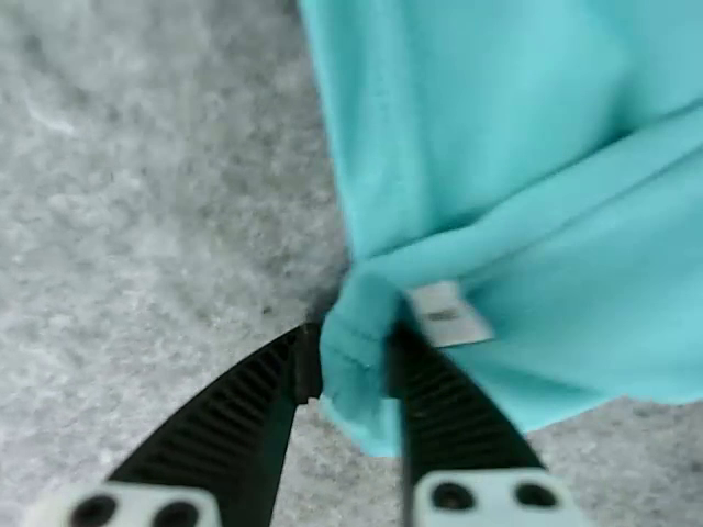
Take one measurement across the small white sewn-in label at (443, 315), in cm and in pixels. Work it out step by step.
True size ≈ 1.2 cm
Opposite edges: (419, 324), (471, 307)
Apparent size = √((471 − 419)² + (324 − 307)²) = 55 px
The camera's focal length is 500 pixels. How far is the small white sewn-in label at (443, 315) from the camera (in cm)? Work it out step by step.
Distance from the camera = focal length × true size / apparent size = 500 × 1.2 / 55 = 10.9 cm
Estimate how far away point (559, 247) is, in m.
0.100
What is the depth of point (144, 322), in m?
0.111
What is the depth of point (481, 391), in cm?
10.0
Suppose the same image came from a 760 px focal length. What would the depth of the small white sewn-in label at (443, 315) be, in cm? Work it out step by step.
Distance from the camera = focal length × true size / apparent size = 760 × 1.2 / 55 = 16.6 cm
